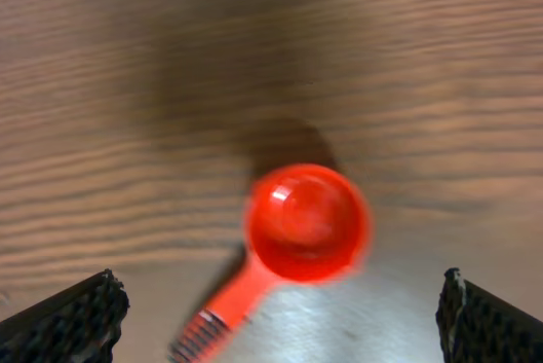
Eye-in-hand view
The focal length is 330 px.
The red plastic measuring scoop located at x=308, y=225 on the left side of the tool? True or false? false
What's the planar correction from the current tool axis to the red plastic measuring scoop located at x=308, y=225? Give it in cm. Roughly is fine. 1 cm to the right, then 4 cm down
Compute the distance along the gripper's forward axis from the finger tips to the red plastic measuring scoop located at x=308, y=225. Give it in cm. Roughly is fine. around 10 cm
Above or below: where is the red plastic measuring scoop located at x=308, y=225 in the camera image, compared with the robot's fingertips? above
